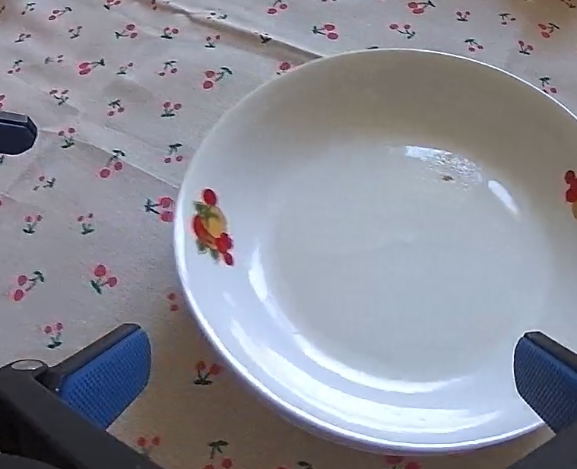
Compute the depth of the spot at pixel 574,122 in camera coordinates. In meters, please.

I'd say 0.226 meters.

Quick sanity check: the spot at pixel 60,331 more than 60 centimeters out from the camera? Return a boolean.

false

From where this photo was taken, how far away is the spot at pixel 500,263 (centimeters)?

Roughly 23.7 centimeters from the viewpoint.

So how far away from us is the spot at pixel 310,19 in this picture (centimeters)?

It's roughly 34.0 centimeters from the lens.

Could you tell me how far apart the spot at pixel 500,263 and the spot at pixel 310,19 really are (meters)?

It comes to 0.198 meters.

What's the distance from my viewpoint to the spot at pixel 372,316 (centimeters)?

About 23.1 centimeters from the camera.

